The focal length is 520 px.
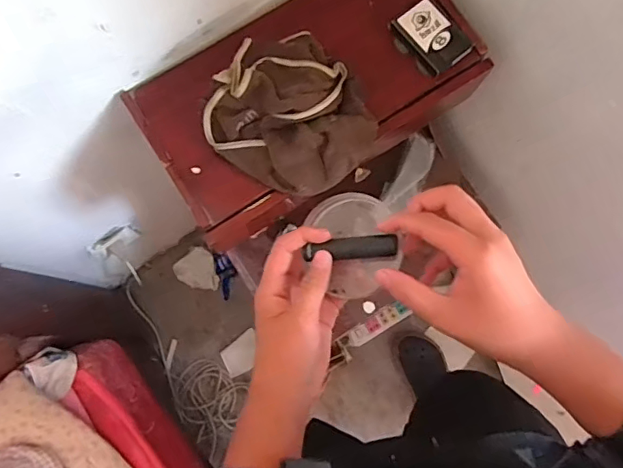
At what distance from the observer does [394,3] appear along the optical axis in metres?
0.669

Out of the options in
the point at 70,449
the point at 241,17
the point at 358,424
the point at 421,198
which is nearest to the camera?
the point at 421,198

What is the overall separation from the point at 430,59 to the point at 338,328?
450 mm

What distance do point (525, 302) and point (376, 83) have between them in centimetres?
41.6

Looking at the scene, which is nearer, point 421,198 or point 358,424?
point 421,198

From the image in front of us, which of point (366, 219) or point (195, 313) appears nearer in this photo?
point (366, 219)

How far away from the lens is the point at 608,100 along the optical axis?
1.949 feet

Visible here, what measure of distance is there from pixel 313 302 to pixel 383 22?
0.434 metres

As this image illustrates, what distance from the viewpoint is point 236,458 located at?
1.255ft

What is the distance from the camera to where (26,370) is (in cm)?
81.7

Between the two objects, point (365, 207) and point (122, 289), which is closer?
point (365, 207)

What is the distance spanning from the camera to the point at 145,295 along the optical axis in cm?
128.1

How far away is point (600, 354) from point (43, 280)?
870 millimetres

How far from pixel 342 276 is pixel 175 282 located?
3.058 ft

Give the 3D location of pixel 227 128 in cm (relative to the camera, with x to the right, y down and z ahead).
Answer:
(-9.9, -12.4, 61.9)

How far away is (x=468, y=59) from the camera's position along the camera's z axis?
2.133 ft

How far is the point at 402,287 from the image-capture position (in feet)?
1.253

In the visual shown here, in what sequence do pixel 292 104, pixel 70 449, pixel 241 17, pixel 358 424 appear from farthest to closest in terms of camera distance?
pixel 358 424 → pixel 70 449 → pixel 241 17 → pixel 292 104

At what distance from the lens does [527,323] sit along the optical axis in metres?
0.353

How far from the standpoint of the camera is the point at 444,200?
39.8 cm

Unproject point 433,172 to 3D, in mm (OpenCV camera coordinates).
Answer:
(215, -109, 921)

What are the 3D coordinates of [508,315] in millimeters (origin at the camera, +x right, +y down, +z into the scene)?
(134, 55, 355)

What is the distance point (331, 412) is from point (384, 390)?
13.9 centimetres
